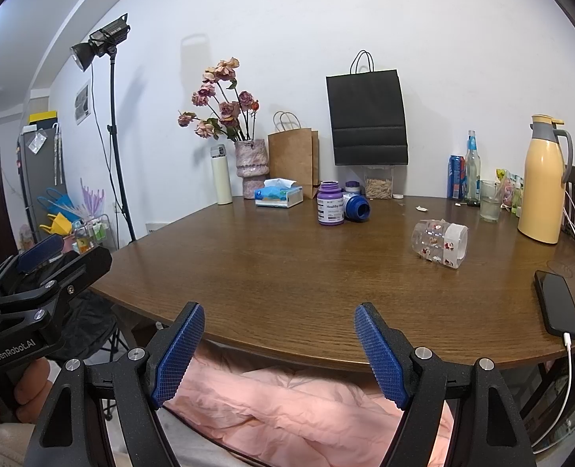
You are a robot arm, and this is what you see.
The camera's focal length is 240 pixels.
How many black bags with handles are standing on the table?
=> One
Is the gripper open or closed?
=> Open
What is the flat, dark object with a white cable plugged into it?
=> A phone
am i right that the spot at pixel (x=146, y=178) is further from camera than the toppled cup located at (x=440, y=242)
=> yes
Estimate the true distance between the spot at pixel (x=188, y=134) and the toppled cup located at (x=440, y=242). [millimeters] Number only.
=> 1177
